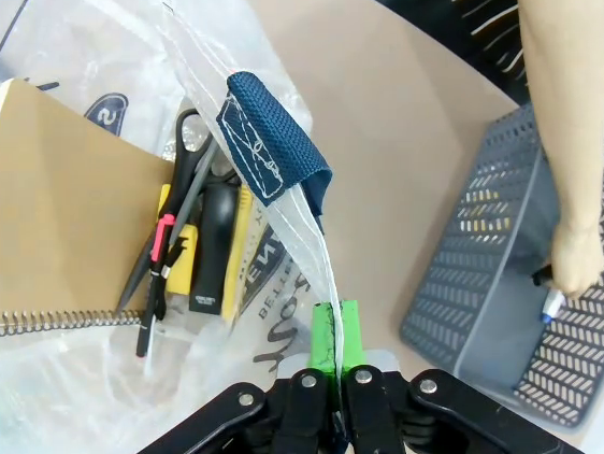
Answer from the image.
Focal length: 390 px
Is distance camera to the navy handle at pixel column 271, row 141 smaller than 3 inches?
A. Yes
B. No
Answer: B.
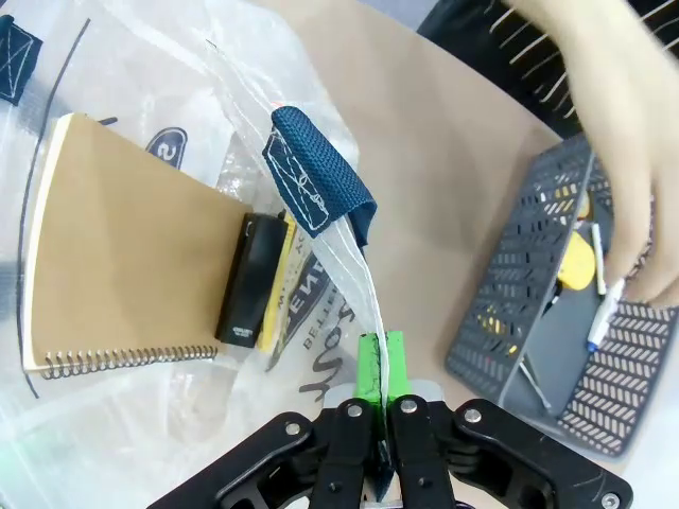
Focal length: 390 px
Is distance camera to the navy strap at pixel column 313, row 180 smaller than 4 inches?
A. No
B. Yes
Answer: A.
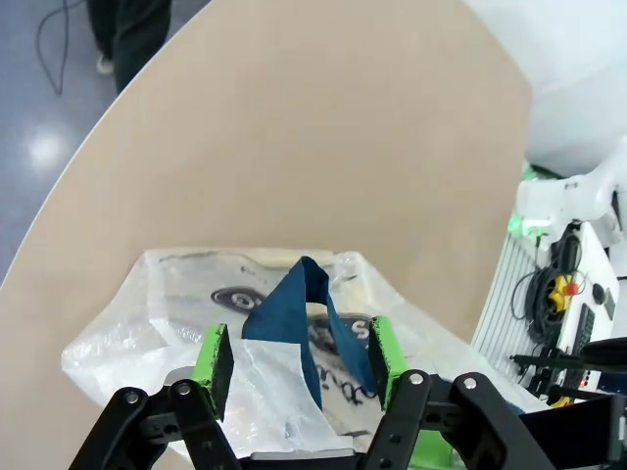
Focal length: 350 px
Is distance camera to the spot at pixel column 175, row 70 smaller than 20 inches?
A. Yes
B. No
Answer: A.
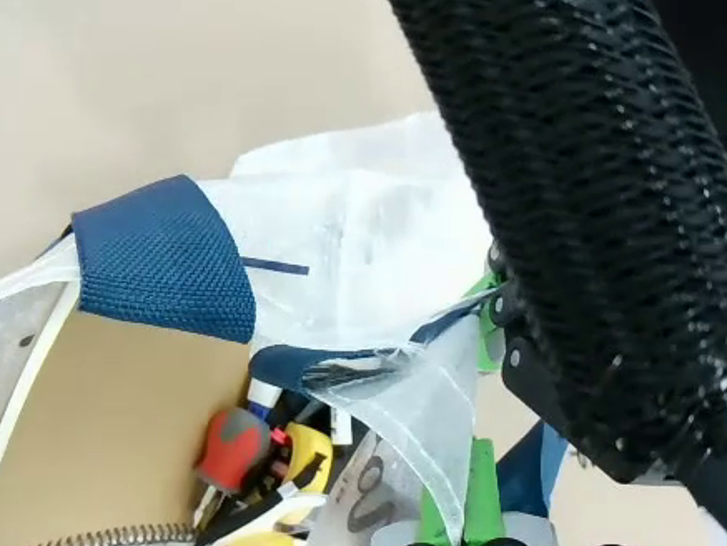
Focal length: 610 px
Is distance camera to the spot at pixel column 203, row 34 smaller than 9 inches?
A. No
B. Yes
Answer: A.
